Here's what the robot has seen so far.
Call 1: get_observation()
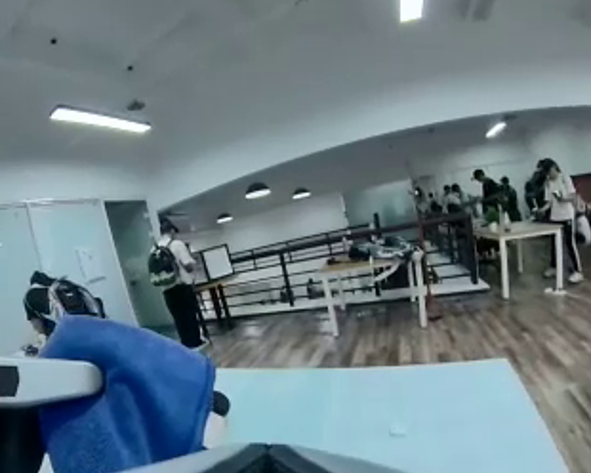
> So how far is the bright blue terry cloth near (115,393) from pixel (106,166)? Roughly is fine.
15 feet
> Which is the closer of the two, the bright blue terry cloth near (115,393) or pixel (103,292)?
the bright blue terry cloth near (115,393)
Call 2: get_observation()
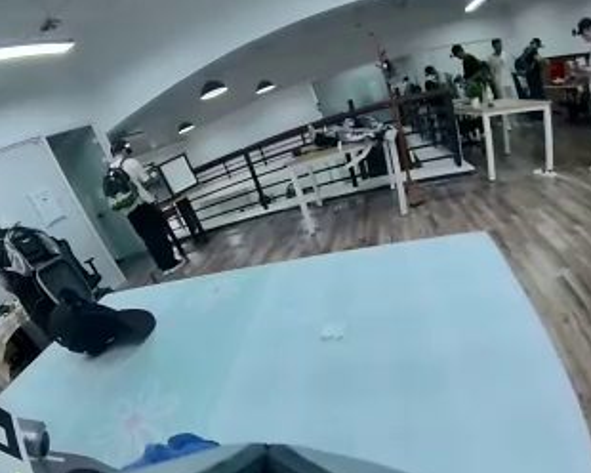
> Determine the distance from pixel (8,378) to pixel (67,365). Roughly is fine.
8 feet
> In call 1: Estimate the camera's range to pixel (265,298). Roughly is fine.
16 feet
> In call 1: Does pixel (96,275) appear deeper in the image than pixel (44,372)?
yes
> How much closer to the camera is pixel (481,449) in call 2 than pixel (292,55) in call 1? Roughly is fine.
11 feet
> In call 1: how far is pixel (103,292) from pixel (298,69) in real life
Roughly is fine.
12 feet
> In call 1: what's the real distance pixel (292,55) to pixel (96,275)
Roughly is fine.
12 feet
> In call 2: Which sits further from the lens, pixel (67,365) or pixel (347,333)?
pixel (67,365)
